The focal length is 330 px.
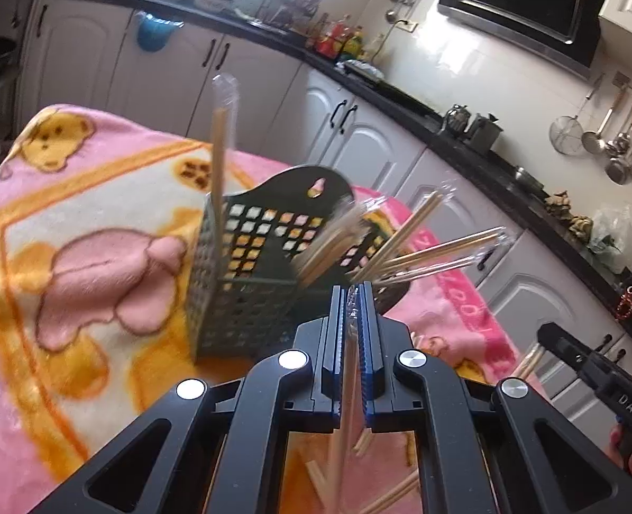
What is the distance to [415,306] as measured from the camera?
1.485 ft

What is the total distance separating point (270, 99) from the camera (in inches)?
55.47

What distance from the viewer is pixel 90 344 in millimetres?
212

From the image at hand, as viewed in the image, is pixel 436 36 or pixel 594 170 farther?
pixel 436 36

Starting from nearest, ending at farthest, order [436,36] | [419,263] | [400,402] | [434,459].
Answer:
1. [434,459]
2. [400,402]
3. [419,263]
4. [436,36]

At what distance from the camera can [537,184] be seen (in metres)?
0.963

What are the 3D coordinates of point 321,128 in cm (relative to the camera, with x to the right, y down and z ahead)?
(1.6, -52.2, 126.5)

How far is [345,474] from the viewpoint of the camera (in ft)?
0.748

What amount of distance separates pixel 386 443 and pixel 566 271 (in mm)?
647

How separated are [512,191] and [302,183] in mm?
707

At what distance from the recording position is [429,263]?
0.267 m

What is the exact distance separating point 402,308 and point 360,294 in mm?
339

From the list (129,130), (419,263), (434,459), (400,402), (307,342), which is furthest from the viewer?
(129,130)

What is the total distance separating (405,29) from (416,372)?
2.005m

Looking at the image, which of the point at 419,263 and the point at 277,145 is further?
the point at 277,145

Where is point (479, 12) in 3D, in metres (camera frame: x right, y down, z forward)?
(0.752, -1.130, 1.059)

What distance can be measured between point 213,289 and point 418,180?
85.8 cm

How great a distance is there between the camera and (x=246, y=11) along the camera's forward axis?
1.418m

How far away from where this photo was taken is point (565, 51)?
0.809 meters

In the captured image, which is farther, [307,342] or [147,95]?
[147,95]

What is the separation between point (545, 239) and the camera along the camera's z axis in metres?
0.642

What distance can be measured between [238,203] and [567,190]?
1.297 m

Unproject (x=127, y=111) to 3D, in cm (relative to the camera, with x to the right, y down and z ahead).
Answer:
(-81.1, -57.5, 110.2)
